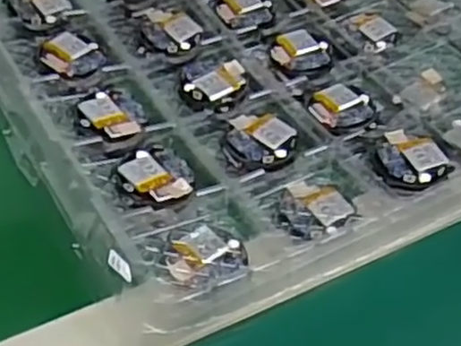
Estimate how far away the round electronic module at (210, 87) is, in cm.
44.9
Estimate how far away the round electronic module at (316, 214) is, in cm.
39.3
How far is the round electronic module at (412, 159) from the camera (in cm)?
41.2
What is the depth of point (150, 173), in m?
0.388
